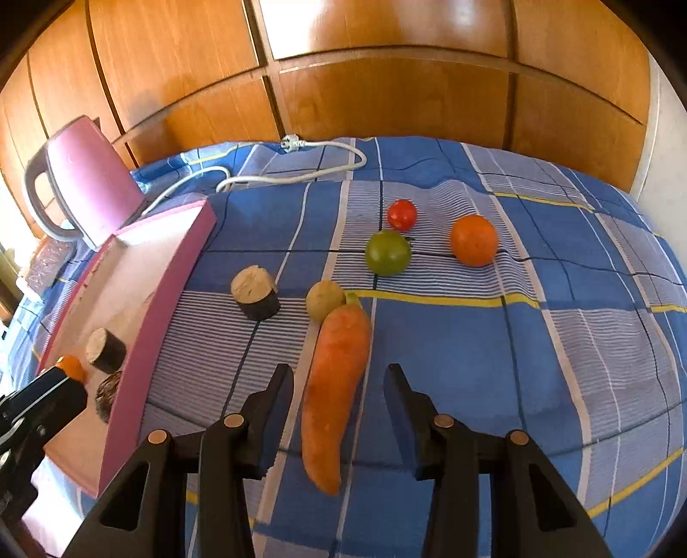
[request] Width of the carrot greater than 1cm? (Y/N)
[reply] Y
